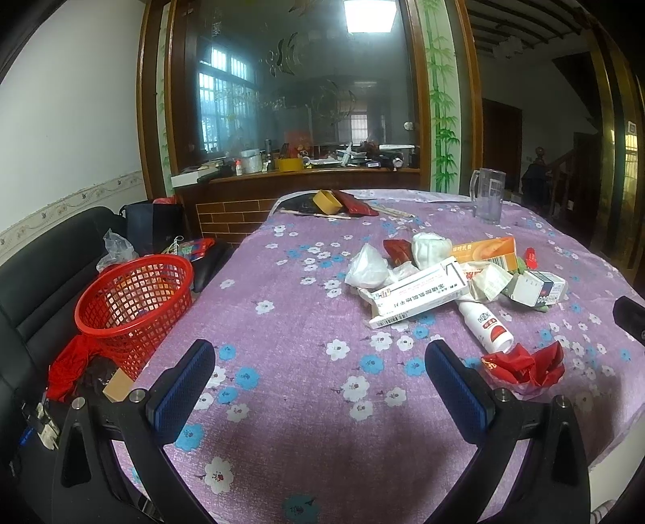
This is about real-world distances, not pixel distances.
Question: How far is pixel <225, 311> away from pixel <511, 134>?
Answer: 5355 mm

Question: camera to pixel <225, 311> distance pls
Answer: 284 mm

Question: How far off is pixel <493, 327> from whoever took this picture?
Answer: 194 mm

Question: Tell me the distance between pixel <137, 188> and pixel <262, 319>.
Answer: 1663 mm

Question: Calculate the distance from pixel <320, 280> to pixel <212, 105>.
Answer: 1329 mm

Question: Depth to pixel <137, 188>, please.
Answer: 1281 mm

